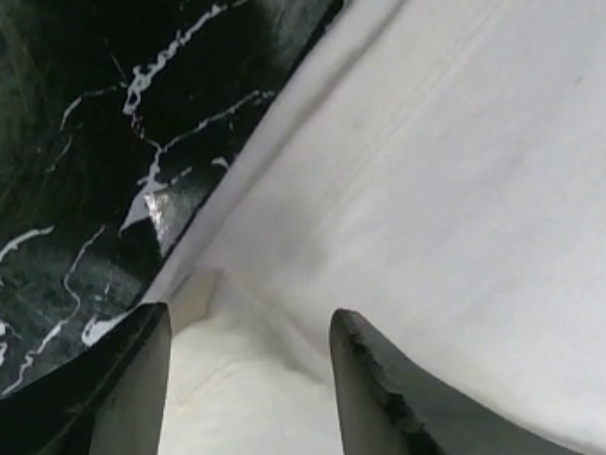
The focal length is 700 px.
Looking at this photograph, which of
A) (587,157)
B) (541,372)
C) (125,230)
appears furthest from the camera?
(541,372)

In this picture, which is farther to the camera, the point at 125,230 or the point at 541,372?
the point at 541,372

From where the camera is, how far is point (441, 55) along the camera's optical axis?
14.4cm

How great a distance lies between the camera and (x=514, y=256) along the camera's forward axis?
7.10 inches

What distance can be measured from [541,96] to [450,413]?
0.299ft

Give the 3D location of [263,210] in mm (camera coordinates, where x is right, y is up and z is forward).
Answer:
(-9, 4, 153)

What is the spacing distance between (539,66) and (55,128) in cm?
10.2

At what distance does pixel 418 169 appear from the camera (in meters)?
0.158

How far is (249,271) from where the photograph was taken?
0.530ft

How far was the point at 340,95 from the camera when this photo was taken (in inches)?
5.60

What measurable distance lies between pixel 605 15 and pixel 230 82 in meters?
0.081

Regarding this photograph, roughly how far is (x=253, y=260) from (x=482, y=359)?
0.079m

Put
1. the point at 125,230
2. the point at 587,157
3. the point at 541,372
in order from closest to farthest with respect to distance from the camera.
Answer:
the point at 125,230, the point at 587,157, the point at 541,372

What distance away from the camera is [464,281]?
0.592 feet

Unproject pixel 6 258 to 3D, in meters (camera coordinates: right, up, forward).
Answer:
(-0.063, -0.007, 0.144)

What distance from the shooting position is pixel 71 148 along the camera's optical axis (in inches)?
5.29

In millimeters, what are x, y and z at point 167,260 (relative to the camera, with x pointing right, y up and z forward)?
(-30, -7, 154)

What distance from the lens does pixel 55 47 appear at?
0.123 metres

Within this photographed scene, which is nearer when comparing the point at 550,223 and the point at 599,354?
the point at 550,223

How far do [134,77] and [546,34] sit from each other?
3.37 inches

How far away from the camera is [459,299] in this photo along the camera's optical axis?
0.601 feet

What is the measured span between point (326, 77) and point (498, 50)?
0.123ft
